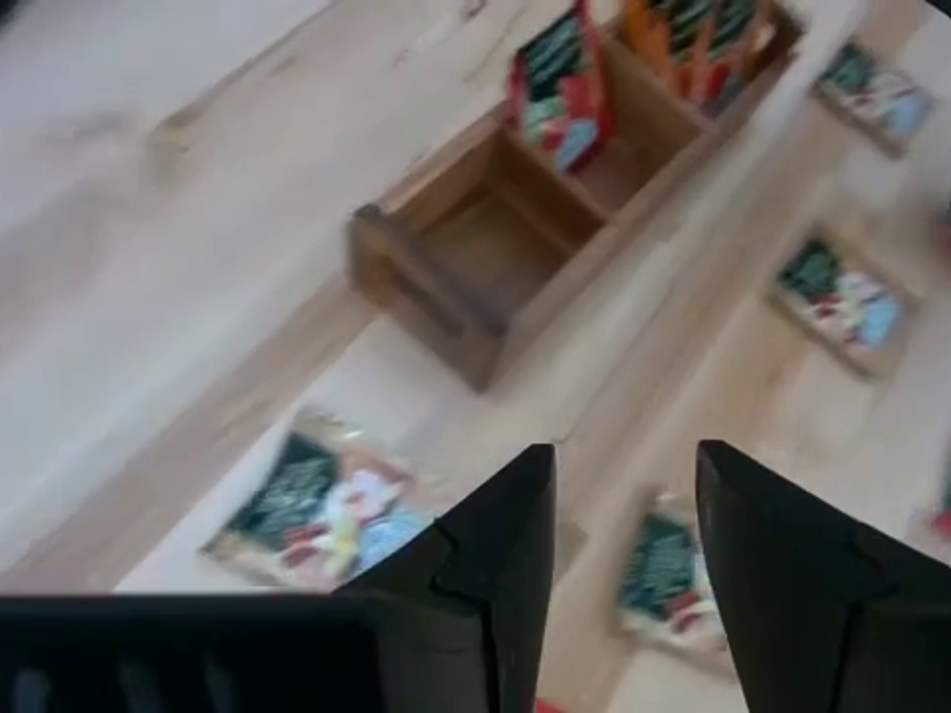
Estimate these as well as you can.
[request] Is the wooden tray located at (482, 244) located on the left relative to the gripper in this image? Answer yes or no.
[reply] Yes.
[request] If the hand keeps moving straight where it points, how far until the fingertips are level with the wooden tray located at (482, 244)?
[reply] Approximately 204 mm.
